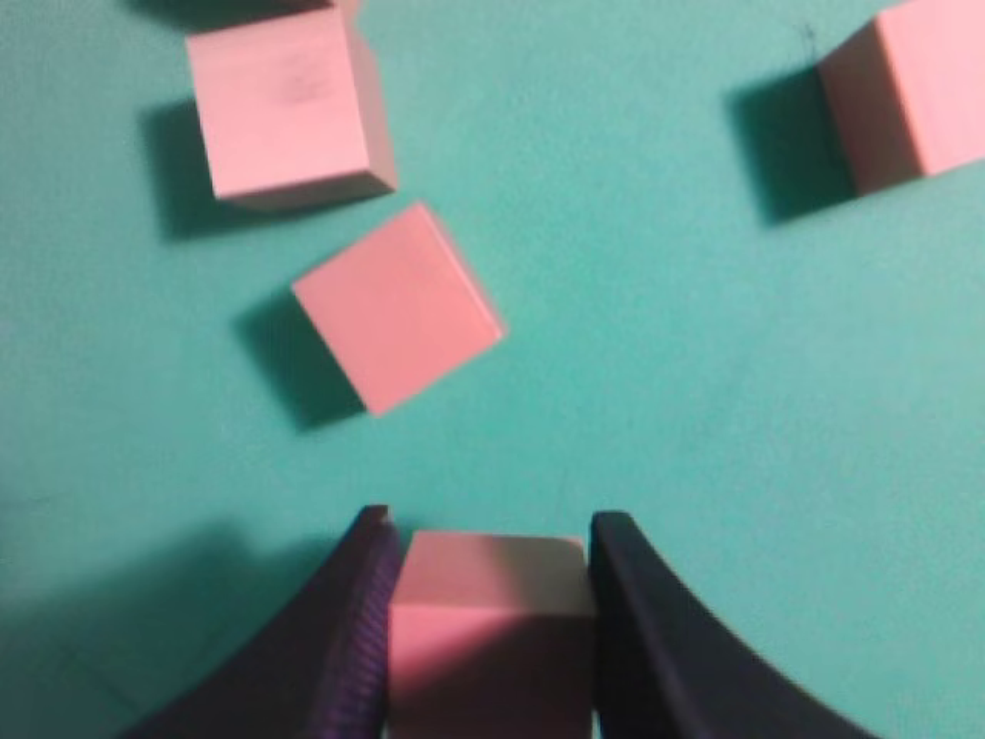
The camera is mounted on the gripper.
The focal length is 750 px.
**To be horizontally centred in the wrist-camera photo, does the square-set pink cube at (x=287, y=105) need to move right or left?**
right

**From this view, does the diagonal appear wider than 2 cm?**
yes

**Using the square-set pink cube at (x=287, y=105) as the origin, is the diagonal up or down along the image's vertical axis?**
down

